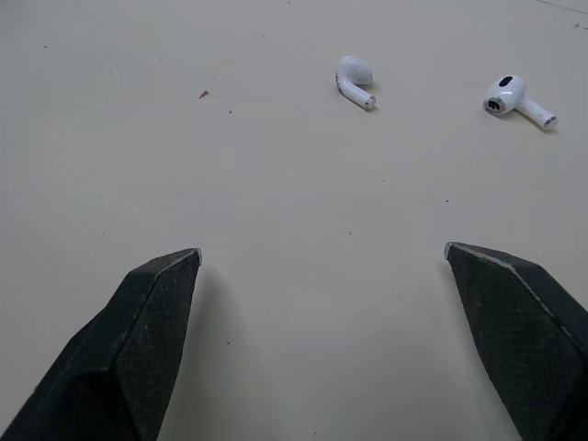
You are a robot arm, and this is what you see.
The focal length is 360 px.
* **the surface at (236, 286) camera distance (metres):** 0.110
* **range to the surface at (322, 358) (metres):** 0.097
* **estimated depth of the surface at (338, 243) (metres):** 0.120
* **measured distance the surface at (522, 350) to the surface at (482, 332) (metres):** 0.015
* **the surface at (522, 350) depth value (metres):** 0.068
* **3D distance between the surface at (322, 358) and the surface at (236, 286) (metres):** 0.033
